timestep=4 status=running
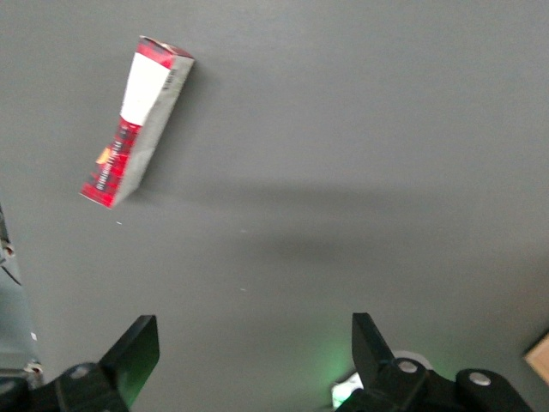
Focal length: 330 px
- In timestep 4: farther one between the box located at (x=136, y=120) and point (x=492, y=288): point (x=492, y=288)
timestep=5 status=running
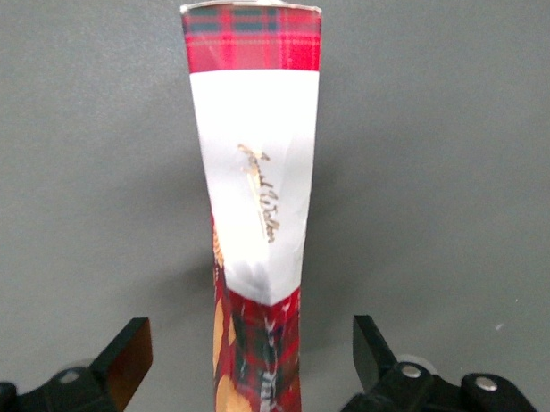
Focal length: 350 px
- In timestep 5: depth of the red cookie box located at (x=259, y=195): 4.6 inches
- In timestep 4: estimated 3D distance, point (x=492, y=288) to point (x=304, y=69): 19.5 inches
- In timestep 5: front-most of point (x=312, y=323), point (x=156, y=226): point (x=156, y=226)
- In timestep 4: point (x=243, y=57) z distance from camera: 18.0 inches
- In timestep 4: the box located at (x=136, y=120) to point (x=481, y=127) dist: 18.8 inches
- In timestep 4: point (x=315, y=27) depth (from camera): 17.5 inches
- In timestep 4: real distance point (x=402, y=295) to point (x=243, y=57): 18.5 inches
